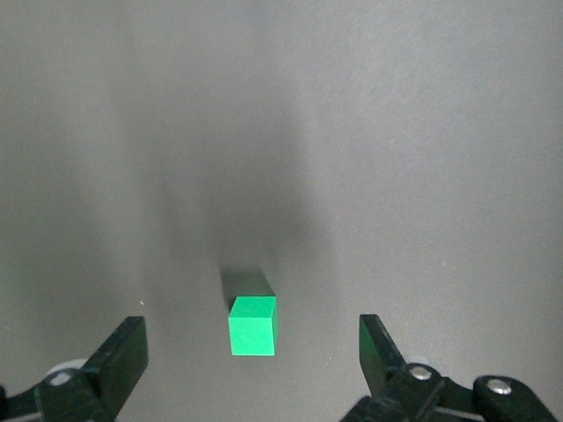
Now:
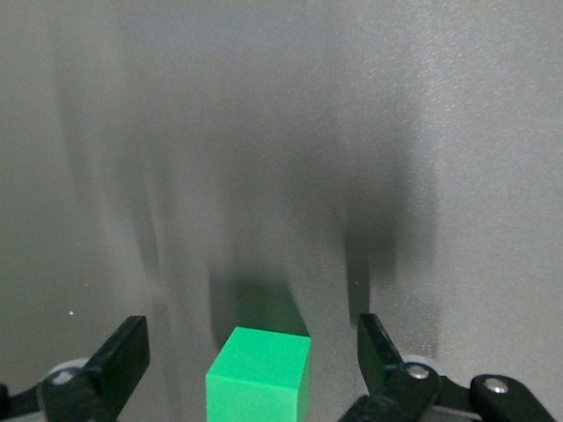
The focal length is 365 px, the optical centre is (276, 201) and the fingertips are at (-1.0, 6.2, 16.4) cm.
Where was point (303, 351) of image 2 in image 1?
[273, 303]
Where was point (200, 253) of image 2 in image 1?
[209, 249]
